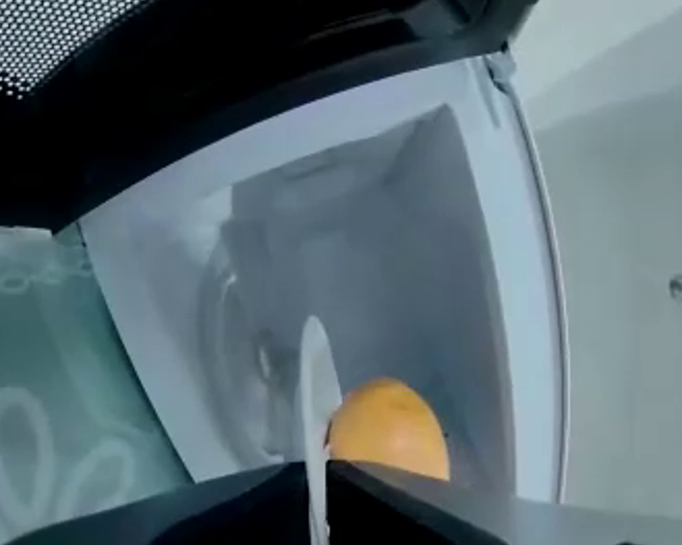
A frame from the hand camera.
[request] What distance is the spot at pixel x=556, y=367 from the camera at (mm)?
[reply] 139mm
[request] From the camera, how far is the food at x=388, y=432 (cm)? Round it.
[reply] 12cm
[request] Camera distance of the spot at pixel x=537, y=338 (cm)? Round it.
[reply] 14cm
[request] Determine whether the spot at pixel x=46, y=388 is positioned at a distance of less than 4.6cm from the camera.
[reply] no
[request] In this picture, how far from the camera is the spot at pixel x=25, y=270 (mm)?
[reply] 104mm
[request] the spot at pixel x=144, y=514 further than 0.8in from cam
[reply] yes
